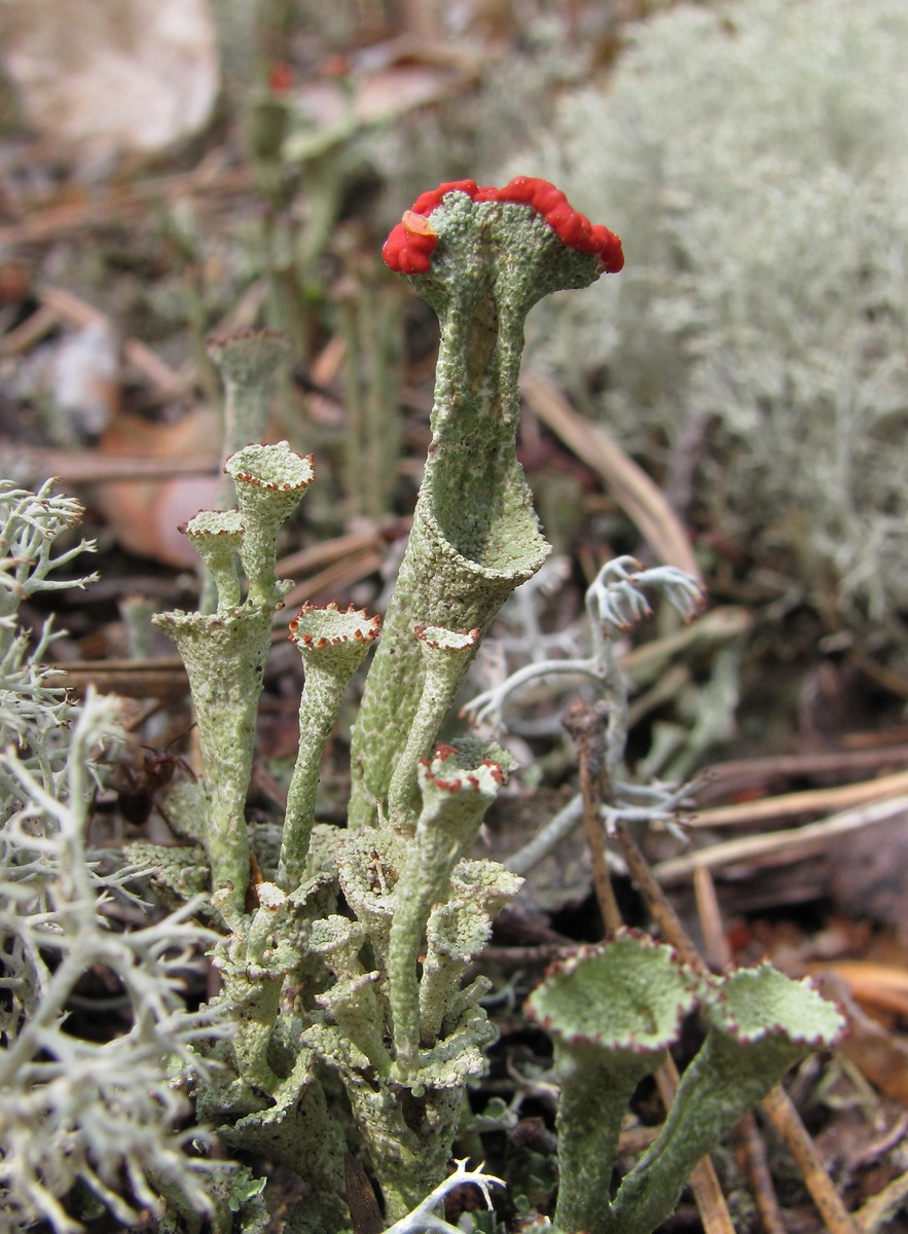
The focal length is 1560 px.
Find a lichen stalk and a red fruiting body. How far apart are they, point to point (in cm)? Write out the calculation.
Lichen stalk: pixel (464, 443), depth ≈ 7.0 cm
Red fruiting body: pixel (519, 192), depth ≈ 6.4 cm
Offset across the image ≈ 1.0 cm
Depth offset = 7.0 − 6.4 = 0.6 cm
Distance = √(offset across the image² + depth offset²) = √(1.0² + 0.6²) = 1.2 cm
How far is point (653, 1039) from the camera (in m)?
0.059
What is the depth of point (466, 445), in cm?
7.0
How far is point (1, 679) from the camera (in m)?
0.072
